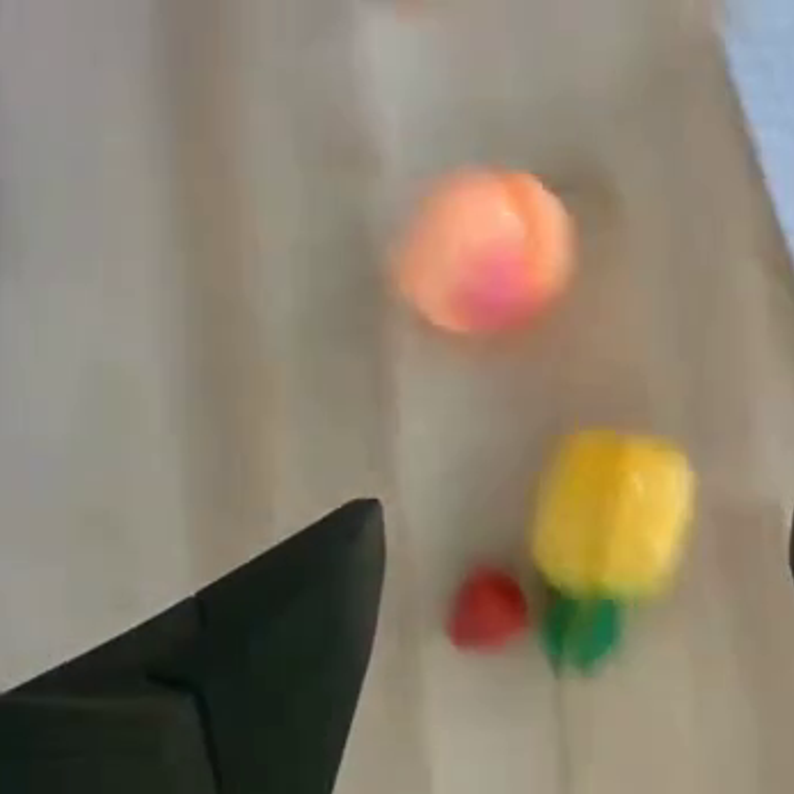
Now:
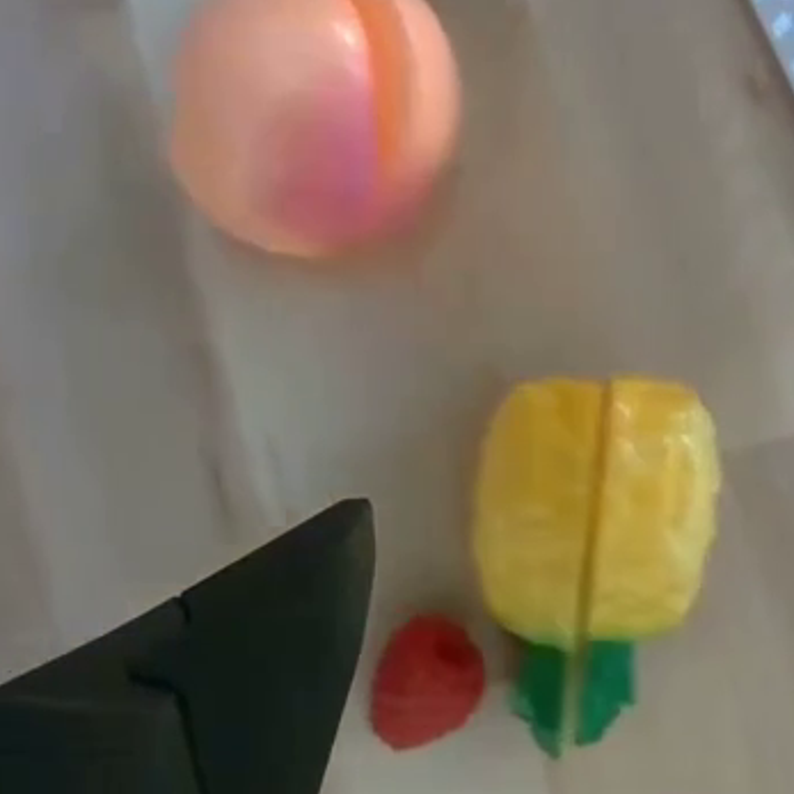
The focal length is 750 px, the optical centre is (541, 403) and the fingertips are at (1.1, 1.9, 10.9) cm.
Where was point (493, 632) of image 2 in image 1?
[535, 581]
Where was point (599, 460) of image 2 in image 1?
[616, 484]
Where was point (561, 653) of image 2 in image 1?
[577, 601]
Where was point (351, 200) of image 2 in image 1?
[499, 307]
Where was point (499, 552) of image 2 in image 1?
[548, 532]
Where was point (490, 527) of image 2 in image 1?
[544, 515]
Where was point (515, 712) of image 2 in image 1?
[540, 639]
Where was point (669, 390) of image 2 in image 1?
[668, 449]
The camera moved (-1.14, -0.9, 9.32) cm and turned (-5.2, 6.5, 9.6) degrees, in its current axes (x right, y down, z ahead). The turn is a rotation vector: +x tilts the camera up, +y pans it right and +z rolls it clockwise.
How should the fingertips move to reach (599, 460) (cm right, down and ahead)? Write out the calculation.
Match in image 1: (616, 484)
Lens distortion: small
With the camera's turn undone = (616, 484) rotated by (5.2, -6.5, -9.6) degrees = (537, 409)
Parallax in x = 537 - 599 = -62 px
Pixels from centre = 537 - 541 = -4 px
Depth = (focal length * move right - pixels from centre * move ahead) / parallax = (750 * (-1.14) - (-4) * 9.32) / (-62) = (-855 - (-37.28)) / (-62) = -817.72 / (-62) = 13.2 cm
Right of the camera = (x - centre x) * depth / focal length = (599 - 541) * 13.2 / 750 = 1.0 cm
Down from the camera = (y - centre y) * depth / focal length = (460 - 403) * 13.2 / 750 = 1.0 cm
From the fingertips = (right, down, depth) - fingertips = (1.0, 1.0, 13.2) - (1.1, 1.9, 10.9) = (-0.1, -0.9, 2.3) cm
Between the fingers? no
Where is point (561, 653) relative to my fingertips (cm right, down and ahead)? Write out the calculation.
Match in image 1: (577, 601)
Lens distortion: small
With the camera's turn undone = (577, 601) rotated by (5.2, -6.5, -9.6) degrees = (519, 528)
Parallax in y = 528 - 653 = -125 px
Pixels from centre = 528 - 403 = 125 px
Depth = (focal length * move down - pixels from centre * move ahead) / parallax = (750 * (-0.9) - 125 * 9.32) / (-125) = (-675 - 1165) / (-125) = -1840 / (-125) = 14.7 cm
Right of the camera = (x - centre x) * depth / focal length = (561 - 541) * 14.7 / 750 = 0.4 cm
Down from the camera = (y - centre y) * depth / focal length = (653 - 403) * 14.7 / 750 = 4.9 cm
From the fingertips = (right, down, depth) - fingertips = (0.4, 4.9, 14.7) - (1.1, 1.9, 10.9) = (-0.7, 3.0, 3.8) cm
Between the fingers? no
